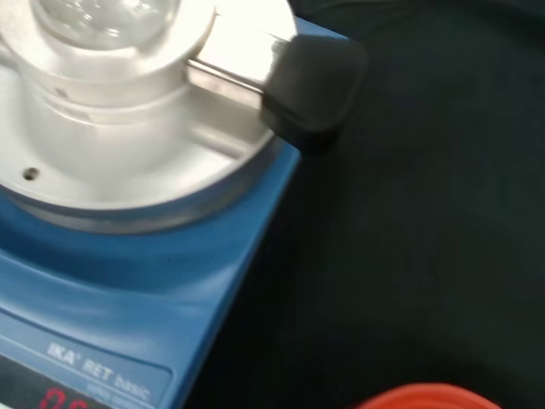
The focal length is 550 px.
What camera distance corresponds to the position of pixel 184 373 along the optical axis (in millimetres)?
211

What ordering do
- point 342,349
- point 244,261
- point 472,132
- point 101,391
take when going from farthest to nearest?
point 472,132
point 342,349
point 244,261
point 101,391

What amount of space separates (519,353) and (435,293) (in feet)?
0.16

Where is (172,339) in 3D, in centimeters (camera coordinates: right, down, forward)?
(-3.8, 5.2, 21.4)

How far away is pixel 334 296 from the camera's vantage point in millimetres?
283

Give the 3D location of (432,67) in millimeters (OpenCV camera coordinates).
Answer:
(98, -84, 342)

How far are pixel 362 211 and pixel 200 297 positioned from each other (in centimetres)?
11.8

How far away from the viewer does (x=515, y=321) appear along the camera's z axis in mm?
283

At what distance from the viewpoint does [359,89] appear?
190 millimetres

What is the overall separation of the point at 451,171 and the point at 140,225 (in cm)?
18.3

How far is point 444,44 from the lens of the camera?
1.148 ft

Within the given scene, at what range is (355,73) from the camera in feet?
0.63

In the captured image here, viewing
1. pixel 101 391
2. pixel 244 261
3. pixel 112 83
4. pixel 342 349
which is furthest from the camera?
pixel 342 349

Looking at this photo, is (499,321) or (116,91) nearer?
(116,91)

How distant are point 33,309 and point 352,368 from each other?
14.6 centimetres

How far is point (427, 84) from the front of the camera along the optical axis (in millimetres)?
338

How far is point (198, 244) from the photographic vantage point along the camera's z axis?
0.749 feet

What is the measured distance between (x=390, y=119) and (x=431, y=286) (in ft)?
0.33

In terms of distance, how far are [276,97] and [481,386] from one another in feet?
0.58

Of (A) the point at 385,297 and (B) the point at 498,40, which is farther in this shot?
(B) the point at 498,40

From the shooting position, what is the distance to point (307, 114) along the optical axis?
7.29 inches

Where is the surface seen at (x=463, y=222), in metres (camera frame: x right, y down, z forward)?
(0.104, 0.010, 0.303)

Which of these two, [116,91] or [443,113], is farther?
[443,113]
